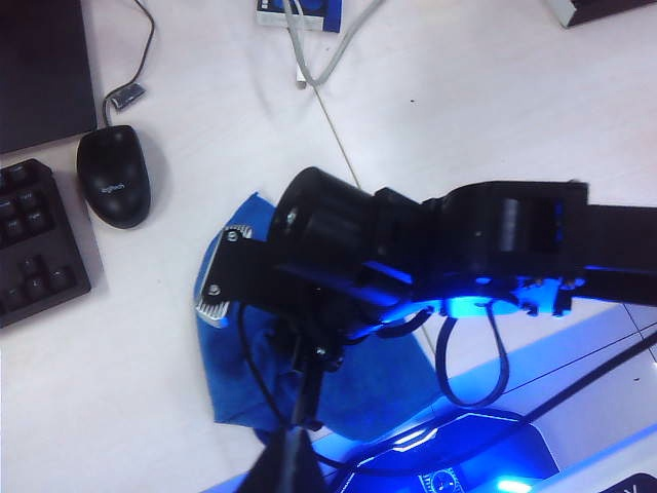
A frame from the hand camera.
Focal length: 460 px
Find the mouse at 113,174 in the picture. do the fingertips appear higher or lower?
Lower
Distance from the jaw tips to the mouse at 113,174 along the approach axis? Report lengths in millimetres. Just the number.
357
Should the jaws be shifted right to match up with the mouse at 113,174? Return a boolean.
False
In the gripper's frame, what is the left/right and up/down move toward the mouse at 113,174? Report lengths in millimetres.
left by 207, down by 75
